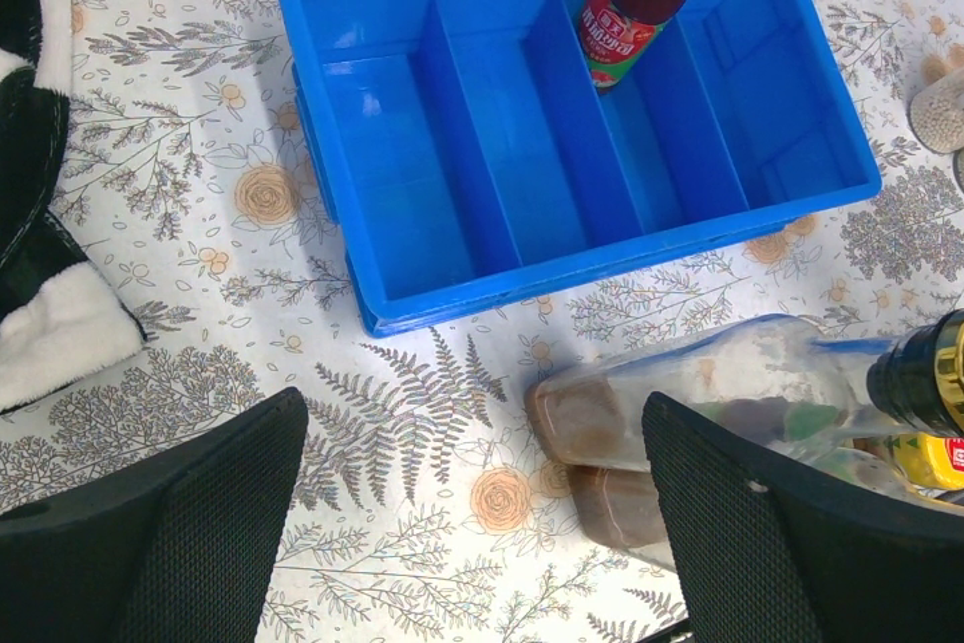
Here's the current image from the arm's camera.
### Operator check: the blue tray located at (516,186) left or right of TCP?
Right

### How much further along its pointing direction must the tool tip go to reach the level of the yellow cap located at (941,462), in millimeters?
17mm

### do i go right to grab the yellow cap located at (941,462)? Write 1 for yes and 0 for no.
1

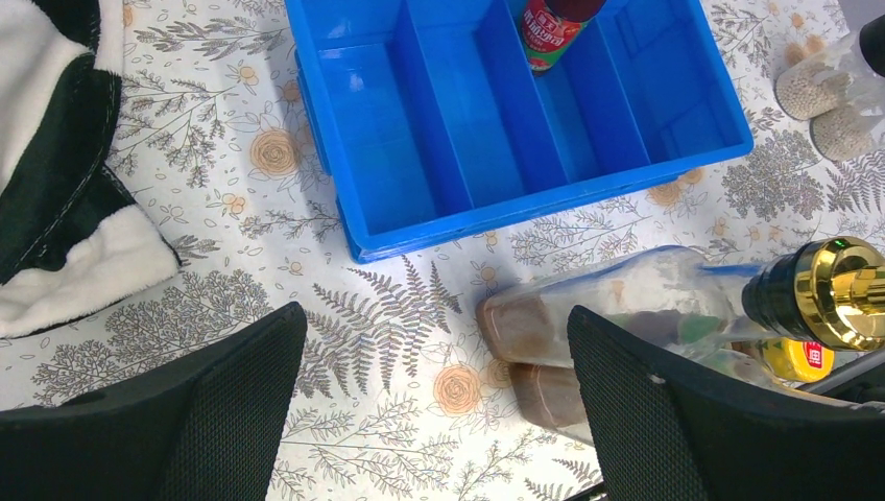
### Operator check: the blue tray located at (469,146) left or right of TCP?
Right

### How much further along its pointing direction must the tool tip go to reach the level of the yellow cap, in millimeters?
18mm

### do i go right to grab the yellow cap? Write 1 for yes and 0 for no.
1

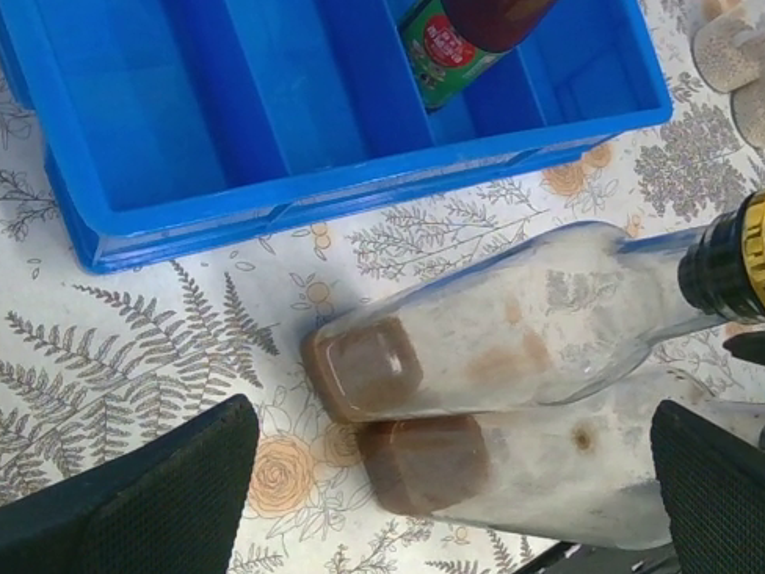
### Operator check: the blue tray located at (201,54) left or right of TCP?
Left

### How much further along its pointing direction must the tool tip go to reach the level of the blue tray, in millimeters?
240mm

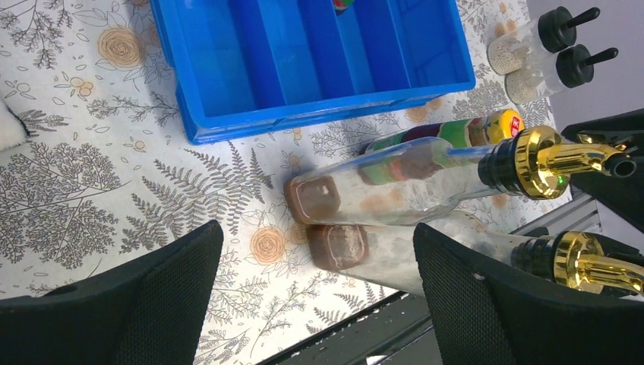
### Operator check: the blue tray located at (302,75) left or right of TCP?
Left

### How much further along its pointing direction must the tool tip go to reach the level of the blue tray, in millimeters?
266mm

